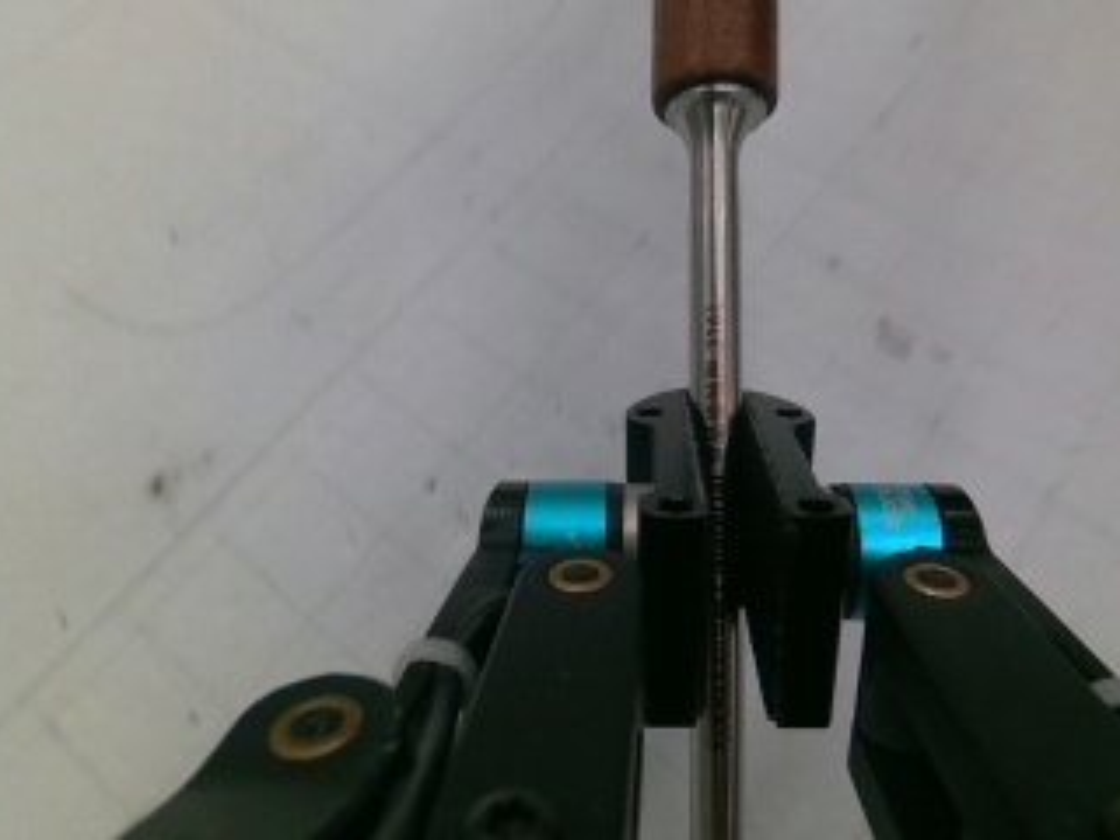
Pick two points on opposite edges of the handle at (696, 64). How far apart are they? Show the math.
Physical span ≈ 1.5 cm
Edge pixels: (652, 64), (775, 64)
Span in the image = 775 - 652 = 123 px
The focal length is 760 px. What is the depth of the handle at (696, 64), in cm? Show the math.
Distance = focal length × physical span / span in the image = 760 × 1.5 / 123 = 9.3 cm
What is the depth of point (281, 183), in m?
0.170
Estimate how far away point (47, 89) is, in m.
0.183
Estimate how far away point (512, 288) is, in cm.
15.8
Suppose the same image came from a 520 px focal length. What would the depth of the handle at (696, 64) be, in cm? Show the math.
Distance = focal length × physical span / span in the image = 520 × 1.5 / 123 = 6.3 cm
